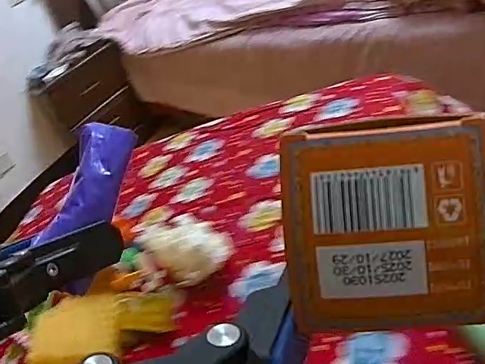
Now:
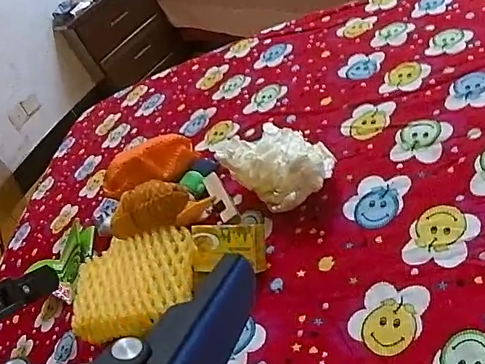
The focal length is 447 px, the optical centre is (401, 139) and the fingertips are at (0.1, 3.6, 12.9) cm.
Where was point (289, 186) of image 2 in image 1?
[192, 267]
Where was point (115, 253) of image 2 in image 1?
[66, 308]
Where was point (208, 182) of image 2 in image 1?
[141, 258]
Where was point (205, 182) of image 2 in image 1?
[138, 257]
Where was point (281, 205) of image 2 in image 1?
[186, 281]
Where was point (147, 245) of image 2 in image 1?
[88, 304]
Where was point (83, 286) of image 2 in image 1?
[40, 332]
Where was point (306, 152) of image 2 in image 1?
[203, 242]
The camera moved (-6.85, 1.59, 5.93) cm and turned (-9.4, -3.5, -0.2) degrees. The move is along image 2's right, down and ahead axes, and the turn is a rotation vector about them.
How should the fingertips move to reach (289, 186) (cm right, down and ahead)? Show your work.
Match in image 1: (192, 267)
Lens distortion: too large to triangulate
Depth by eye ≈ 24.4 cm
Right of the camera ≈ -6.3 cm
Down from the camera ≈ 2.6 cm
From the fingertips = (right, down, depth) - fingertips = (-6.3, 2.6, 24.4) - (0.1, 3.6, 12.9) = (-6.4, -1.0, 11.5) cm
Would the fingertips close on that exact spot? no
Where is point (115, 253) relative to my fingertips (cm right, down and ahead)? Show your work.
Match in image 1: (66, 308)
Lens distortion: too large to triangulate
Depth by eye ≈ 21.8 cm
Right of the camera ≈ -16.9 cm
Down from the camera ≈ 6.7 cm
From the fingertips = (right, down, depth) - fingertips = (-16.9, 6.7, 21.8) - (0.1, 3.6, 12.9) = (-17.0, 3.1, 8.9) cm
Would the fingertips close on that exact spot? no
